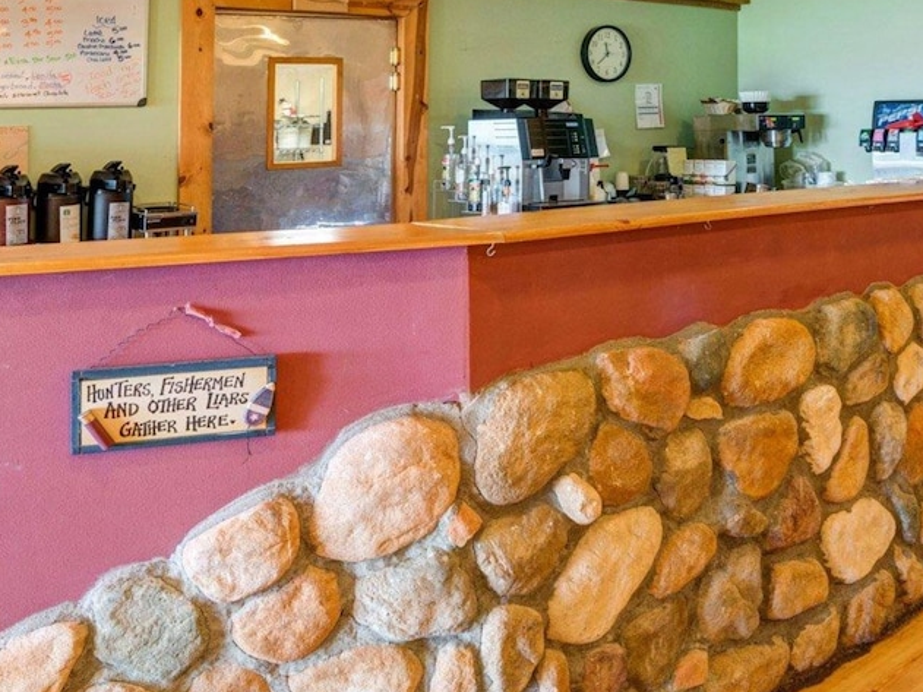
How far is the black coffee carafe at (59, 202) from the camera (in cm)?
371.7
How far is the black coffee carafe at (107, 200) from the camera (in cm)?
380.3
